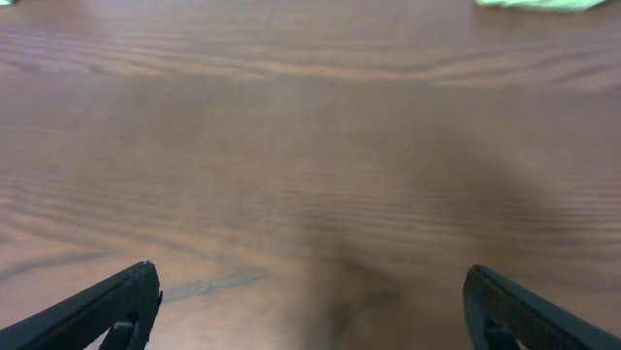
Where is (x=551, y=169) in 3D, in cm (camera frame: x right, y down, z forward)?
(17.3, -0.3, 22.1)

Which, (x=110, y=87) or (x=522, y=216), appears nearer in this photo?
(x=522, y=216)

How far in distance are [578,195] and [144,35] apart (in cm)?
43.3

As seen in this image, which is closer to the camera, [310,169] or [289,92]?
[310,169]

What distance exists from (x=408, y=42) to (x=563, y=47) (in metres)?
0.137

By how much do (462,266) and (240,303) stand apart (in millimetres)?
137

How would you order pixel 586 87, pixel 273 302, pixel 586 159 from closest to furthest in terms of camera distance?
pixel 273 302
pixel 586 159
pixel 586 87

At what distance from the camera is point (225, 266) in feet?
0.667

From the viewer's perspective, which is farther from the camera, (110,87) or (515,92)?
(110,87)

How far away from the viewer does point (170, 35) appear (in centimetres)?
35.2

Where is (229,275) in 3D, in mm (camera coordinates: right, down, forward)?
(-50, 65, 200)

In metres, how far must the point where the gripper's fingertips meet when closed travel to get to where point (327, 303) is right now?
0.101

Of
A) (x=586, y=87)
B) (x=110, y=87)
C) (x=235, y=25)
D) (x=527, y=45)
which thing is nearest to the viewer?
(x=586, y=87)

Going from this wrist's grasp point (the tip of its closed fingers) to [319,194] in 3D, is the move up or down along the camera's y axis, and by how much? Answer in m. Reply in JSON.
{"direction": "up", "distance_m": 0.020}

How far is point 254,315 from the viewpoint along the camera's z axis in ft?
0.610

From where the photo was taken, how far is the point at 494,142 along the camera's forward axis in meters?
0.237

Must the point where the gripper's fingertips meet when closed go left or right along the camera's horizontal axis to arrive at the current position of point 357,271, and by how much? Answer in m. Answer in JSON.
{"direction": "right", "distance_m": 0.031}

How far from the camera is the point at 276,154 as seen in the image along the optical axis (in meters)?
0.249

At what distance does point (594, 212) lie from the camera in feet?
0.661

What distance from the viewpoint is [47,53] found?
35.4 centimetres

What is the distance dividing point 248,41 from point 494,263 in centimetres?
29.9

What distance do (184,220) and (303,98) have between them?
5.58 inches

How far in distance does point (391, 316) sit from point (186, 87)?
26.2 cm

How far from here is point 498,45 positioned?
0.295 metres

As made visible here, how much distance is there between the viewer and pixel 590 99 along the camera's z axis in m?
0.251

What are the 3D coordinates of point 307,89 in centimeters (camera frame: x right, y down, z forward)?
(0.0, -7.6, 28.6)

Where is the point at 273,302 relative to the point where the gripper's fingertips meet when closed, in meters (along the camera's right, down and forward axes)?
(-0.021, 0.043, 0.094)
